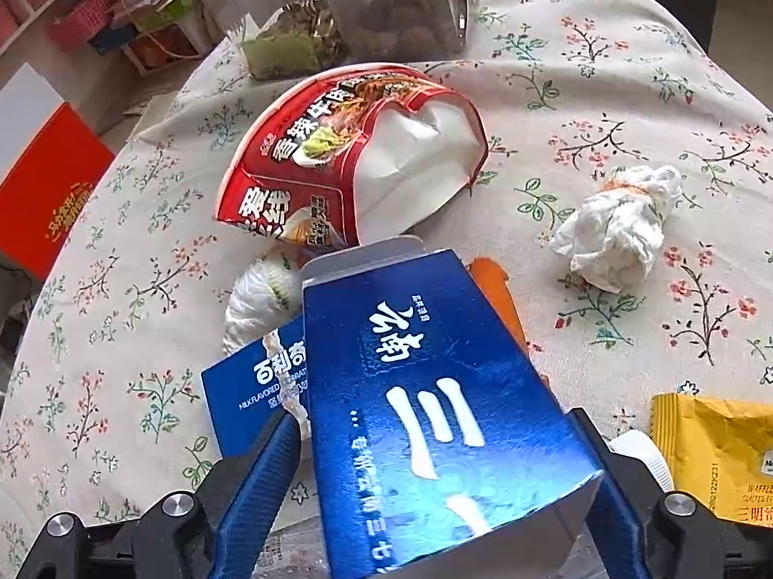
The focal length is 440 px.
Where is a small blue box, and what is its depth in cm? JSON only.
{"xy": [457, 482], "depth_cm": 8.2}
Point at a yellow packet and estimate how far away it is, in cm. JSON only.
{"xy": [759, 463], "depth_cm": 12.9}
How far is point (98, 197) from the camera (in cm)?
31.1
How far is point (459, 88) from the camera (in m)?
0.249
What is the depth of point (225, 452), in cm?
16.9
